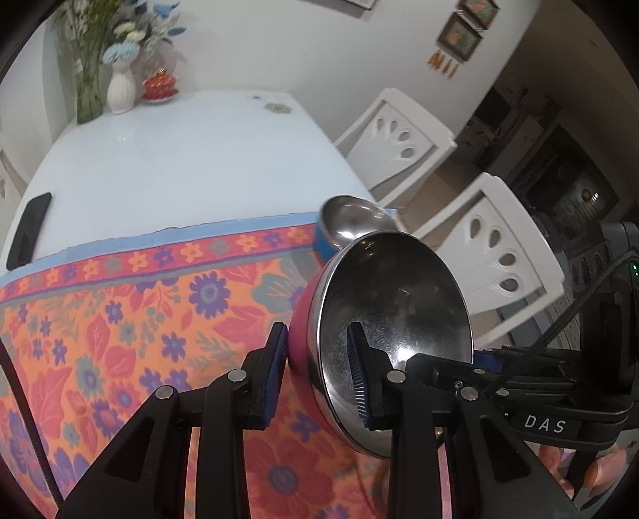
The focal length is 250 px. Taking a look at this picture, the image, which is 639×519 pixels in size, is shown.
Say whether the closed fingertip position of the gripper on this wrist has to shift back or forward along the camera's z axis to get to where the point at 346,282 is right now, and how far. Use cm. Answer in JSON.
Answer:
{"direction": "forward", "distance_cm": 2.3}

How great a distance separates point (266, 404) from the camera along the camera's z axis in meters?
0.070

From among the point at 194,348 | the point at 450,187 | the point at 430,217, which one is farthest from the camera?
the point at 450,187

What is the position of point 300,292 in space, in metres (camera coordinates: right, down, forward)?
(-0.020, 0.033, 0.300)

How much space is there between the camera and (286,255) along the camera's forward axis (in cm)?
32.5

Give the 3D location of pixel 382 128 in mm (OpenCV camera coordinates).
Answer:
(220, -464, 711)

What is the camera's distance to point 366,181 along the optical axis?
75.5 cm

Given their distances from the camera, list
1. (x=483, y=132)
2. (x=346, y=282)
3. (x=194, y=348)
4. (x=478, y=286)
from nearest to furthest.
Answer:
(x=346, y=282) < (x=194, y=348) < (x=478, y=286) < (x=483, y=132)

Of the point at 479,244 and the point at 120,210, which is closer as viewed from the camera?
the point at 120,210

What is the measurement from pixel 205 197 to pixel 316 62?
69.7cm

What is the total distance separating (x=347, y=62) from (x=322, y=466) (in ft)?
3.537

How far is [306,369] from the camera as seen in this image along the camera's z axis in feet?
0.296

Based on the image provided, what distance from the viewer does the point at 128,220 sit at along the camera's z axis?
10.95 inches

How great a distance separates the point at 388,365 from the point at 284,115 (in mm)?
701

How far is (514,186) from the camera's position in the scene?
3.725 m

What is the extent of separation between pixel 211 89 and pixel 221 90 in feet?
0.117

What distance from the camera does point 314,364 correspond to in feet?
0.278

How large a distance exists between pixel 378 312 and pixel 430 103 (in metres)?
1.269

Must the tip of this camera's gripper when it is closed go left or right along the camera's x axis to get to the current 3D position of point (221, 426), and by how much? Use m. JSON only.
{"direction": "left", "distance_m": 0.026}

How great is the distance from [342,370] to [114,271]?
0.939 ft

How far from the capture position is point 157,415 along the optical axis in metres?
0.052

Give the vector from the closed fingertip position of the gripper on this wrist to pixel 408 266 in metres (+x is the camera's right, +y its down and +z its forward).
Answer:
(0.061, -0.035, 0.024)

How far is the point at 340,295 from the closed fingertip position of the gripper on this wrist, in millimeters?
33

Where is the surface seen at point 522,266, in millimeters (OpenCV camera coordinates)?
(495, 0, 435)

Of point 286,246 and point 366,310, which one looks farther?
point 286,246

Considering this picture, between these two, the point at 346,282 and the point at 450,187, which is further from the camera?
the point at 450,187

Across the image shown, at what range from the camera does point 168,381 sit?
19.4 cm
